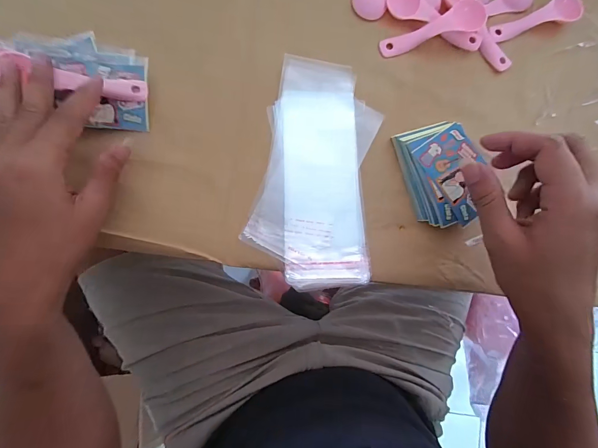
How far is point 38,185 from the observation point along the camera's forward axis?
214mm

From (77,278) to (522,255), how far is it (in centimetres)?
51.1

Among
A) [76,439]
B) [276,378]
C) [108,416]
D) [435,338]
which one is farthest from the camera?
[435,338]

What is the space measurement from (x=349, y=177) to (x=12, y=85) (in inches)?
11.33

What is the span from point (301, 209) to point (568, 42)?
1.239ft

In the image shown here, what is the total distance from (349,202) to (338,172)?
0.03 metres

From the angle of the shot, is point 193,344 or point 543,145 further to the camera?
point 193,344

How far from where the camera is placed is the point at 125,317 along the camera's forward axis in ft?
1.40

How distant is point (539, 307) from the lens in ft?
0.74

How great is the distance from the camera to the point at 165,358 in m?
0.43

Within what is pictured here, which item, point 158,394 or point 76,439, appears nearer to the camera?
point 76,439

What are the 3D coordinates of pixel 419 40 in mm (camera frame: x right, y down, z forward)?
(132, -199, 332)

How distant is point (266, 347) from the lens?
45.5 cm

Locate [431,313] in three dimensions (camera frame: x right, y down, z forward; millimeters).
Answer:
(215, 145, 502)

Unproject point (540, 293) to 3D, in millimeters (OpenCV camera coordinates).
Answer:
(171, 49, 218)

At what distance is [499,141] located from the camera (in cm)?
23.9

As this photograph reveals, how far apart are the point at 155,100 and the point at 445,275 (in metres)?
0.33

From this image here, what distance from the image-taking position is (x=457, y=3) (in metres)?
0.32

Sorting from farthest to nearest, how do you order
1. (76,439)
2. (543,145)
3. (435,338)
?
(435,338), (76,439), (543,145)

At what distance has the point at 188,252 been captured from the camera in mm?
291

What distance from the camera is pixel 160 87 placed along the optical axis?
30.2 cm

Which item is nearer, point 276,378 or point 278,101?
point 278,101

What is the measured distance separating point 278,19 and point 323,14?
0.05 metres
